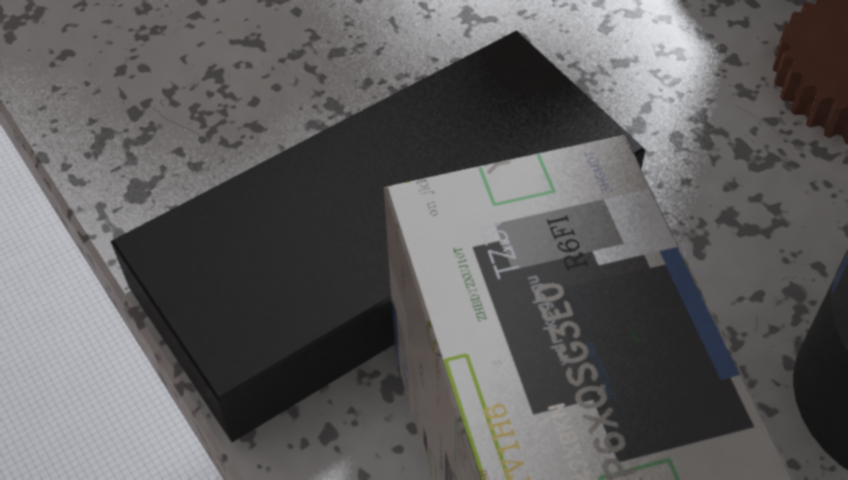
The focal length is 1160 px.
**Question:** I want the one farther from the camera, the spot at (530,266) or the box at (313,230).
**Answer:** box at (313,230)

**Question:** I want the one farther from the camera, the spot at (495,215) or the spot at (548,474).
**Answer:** spot at (495,215)

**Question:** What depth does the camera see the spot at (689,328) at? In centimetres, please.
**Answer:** 24.2

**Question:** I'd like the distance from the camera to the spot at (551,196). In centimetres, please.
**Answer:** 26.3

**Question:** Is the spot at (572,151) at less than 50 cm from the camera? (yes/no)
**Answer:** yes

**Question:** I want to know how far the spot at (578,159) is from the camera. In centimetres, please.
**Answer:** 26.9

